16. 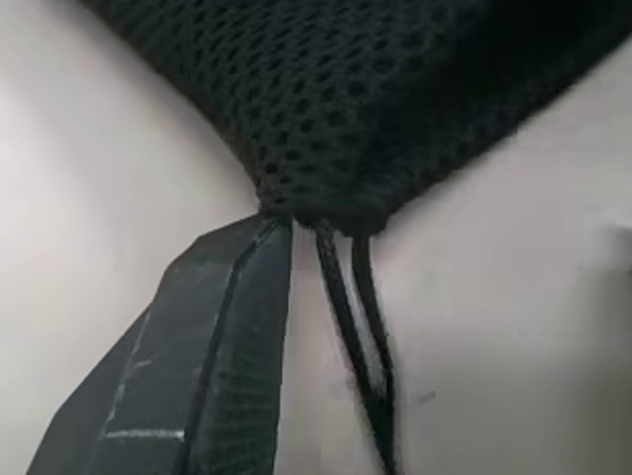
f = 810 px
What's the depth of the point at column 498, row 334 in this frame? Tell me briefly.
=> Around 0.099 m.
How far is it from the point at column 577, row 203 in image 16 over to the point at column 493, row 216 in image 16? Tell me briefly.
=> Estimated: 0.011 m.
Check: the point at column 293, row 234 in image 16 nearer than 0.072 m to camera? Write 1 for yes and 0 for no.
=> 0
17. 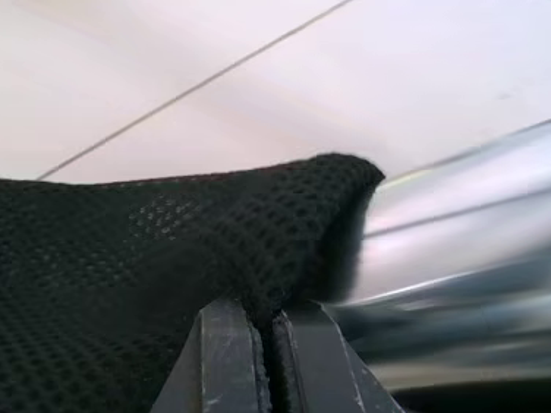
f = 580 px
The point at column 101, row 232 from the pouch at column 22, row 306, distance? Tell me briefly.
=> About 0.030 m apart.
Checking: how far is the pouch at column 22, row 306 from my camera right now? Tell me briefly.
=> Approximately 0.128 m.
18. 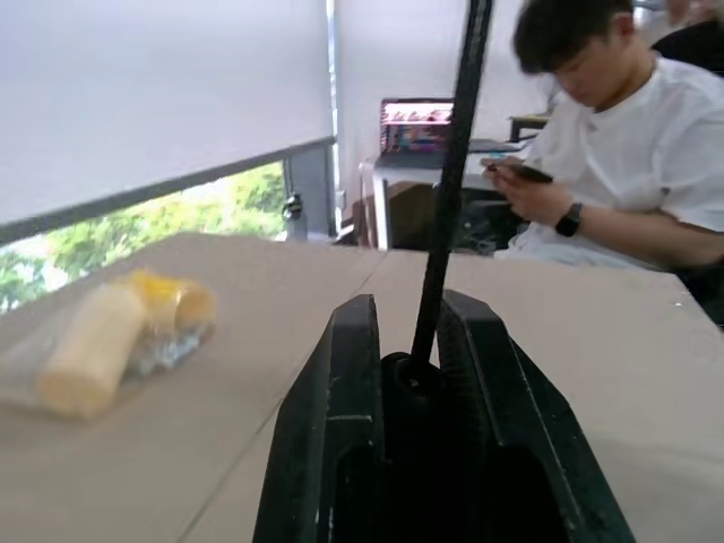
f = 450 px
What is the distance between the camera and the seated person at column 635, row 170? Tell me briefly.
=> It's roughly 0.825 m from the lens.
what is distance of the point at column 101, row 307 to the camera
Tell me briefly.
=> It's roughly 0.377 m from the lens.
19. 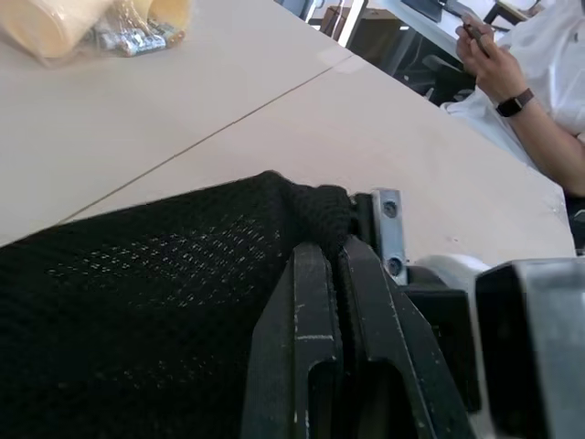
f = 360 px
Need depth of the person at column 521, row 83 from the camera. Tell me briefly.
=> Estimated at 0.724 m.
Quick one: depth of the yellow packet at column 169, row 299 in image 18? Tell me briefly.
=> Roughly 0.419 m.
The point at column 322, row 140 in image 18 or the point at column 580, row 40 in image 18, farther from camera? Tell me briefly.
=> Looks like the point at column 322, row 140 in image 18.
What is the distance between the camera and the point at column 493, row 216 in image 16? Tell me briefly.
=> Its depth is about 0.107 m.
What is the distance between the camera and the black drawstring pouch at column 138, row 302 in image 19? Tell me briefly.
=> About 0.100 m from the camera.
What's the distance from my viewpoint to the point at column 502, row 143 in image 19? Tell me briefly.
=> 0.783 m or so.
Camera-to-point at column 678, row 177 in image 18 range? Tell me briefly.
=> The depth is 0.778 m.
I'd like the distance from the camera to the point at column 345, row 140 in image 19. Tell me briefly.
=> Maybe 0.387 m.
